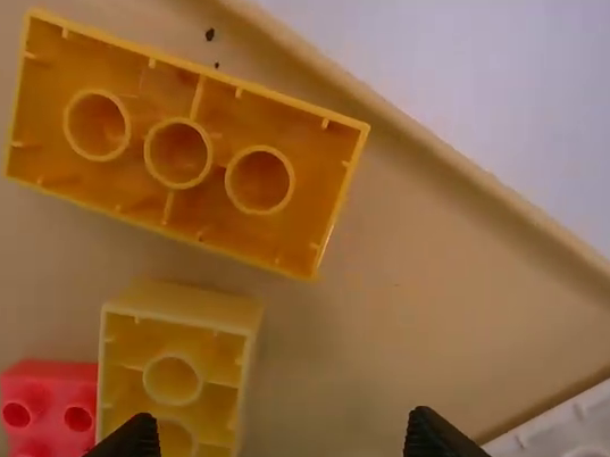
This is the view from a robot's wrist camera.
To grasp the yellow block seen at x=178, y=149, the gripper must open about 3.1 centimeters.
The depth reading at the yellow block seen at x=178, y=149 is 8.6 centimeters.
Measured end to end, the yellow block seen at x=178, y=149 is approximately 6.3 centimeters.
